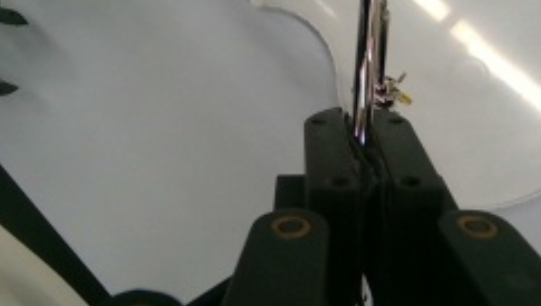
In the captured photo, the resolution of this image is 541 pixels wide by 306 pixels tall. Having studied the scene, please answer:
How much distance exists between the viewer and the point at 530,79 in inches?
11.35

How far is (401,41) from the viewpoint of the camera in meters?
0.307

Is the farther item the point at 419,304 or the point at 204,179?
the point at 204,179

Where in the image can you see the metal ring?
(367, 43)

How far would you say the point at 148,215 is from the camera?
0.373 metres

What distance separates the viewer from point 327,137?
0.336 feet

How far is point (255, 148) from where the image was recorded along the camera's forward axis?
346mm

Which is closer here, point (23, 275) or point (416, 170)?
point (416, 170)

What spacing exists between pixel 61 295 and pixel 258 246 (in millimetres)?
473

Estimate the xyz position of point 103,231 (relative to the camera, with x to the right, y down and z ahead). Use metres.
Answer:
(-0.125, 0.059, 0.385)

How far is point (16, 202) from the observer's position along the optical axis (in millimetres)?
479

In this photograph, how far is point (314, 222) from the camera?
0.240ft

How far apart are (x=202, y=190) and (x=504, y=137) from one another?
0.210 meters

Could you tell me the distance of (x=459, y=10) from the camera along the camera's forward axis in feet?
0.971

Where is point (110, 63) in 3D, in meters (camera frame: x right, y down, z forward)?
(-0.118, -0.067, 0.369)

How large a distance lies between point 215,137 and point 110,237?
0.115 metres

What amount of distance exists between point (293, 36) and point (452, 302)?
0.281 meters

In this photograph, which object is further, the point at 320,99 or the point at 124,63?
the point at 124,63
